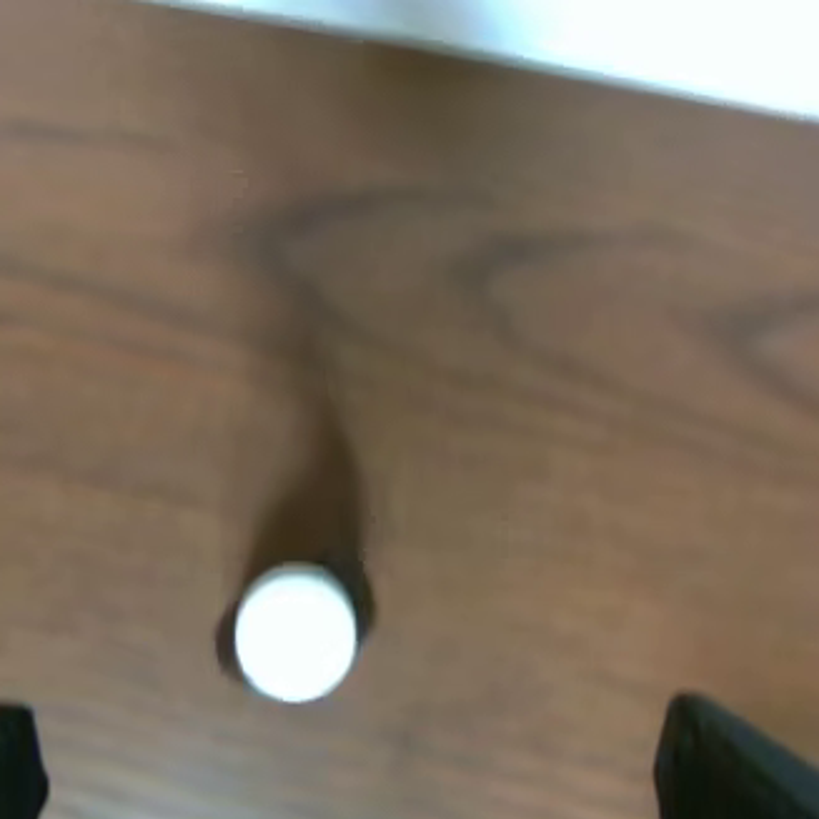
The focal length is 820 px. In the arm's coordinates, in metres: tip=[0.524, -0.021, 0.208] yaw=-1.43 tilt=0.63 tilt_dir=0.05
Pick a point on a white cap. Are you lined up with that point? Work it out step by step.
White cap: pixel (299, 614)
Spot straight below the gripper: (297, 665)
Gap right in the image ≈ 0.000 m
Gap up in the image ≈ 0.012 m
Image right, in the arm's axes = (cos(yaw), sin(yaw)) = (cos(-1.43), sin(-1.43)) = (0.140, -0.990)
Image up, in the arm's axes = (-sin(yaw), cos(yaw)) = (0.990, 0.140)
Move = gap right × image right + gap up × image up = 0.000 × (0.140, -0.990) + 0.012 × (0.990, 0.140) = (0.012, 0.002) m
Target = tip + move = (0.524, -0.021) + (0.012, 0.002) = (0.536, -0.019) m
Distance to move = √(0.012² + 0.002²) = 0.012 m
Lined up (within 0.02 m)? 0.012 < 0.02, so yes
